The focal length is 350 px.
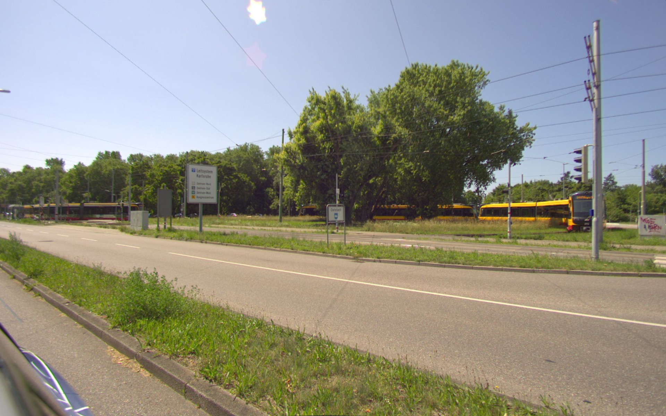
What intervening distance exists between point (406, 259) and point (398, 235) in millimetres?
14475

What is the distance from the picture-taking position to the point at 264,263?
11169 mm

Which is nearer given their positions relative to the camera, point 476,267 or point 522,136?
point 476,267

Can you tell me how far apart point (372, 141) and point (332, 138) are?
4284 millimetres

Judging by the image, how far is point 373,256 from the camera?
1230 cm

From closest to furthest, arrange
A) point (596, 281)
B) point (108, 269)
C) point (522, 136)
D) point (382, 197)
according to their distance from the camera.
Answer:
point (596, 281), point (108, 269), point (522, 136), point (382, 197)

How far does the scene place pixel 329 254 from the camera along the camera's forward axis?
1312cm

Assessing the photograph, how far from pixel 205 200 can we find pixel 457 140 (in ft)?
86.8

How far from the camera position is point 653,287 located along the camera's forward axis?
24.0 feet

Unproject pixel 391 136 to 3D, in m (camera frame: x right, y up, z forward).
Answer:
(6.41, 6.89, 34.81)

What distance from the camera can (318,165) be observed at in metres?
36.9

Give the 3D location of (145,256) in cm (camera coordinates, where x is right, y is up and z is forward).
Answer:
(-671, -178, 1271)

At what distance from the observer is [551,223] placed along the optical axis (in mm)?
32522

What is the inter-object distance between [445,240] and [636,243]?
9.11m

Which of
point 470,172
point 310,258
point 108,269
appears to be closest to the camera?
point 108,269

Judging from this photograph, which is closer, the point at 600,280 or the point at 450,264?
the point at 600,280

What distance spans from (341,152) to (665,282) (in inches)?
1220

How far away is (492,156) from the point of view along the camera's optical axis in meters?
36.2

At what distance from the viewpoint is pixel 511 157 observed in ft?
117

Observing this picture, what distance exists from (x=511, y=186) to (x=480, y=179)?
56.3ft

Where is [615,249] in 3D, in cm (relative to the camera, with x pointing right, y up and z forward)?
(1257, -179, 1514)

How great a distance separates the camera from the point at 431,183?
4556 centimetres

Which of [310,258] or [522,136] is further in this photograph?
[522,136]
